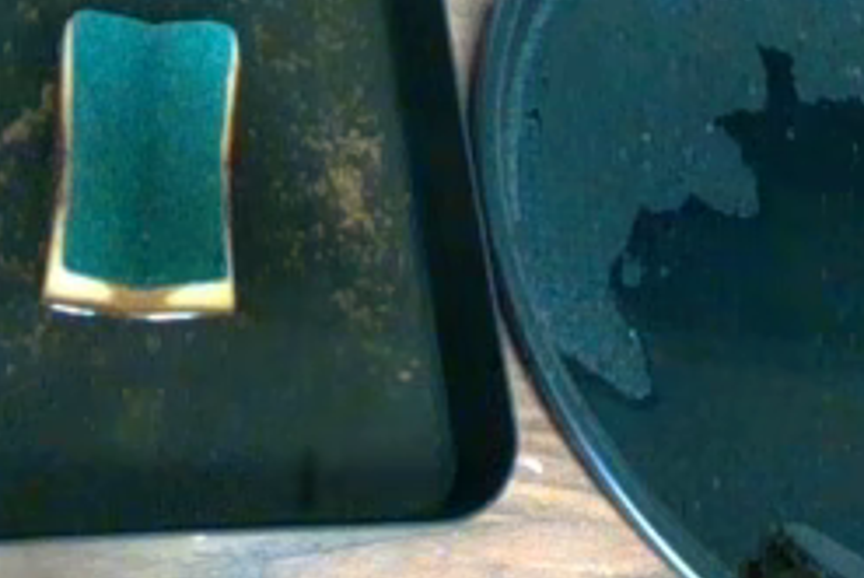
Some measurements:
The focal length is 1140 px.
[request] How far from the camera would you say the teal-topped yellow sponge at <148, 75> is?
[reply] 35 cm
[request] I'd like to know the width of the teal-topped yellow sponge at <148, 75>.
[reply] 5 cm
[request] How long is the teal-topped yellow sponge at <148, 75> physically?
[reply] 9 cm
